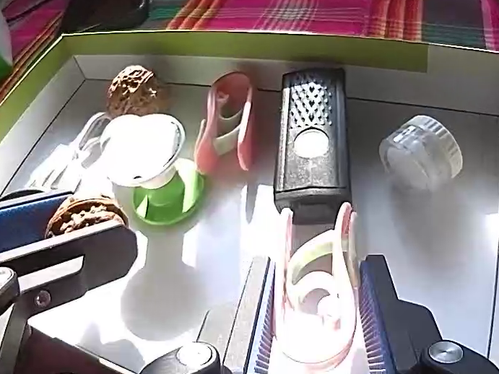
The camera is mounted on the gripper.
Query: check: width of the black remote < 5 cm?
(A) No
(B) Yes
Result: B
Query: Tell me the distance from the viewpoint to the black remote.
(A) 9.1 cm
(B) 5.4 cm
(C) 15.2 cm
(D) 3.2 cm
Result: C
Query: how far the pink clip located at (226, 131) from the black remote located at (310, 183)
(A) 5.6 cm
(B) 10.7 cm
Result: A
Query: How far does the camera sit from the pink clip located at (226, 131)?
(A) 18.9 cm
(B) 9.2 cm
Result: A
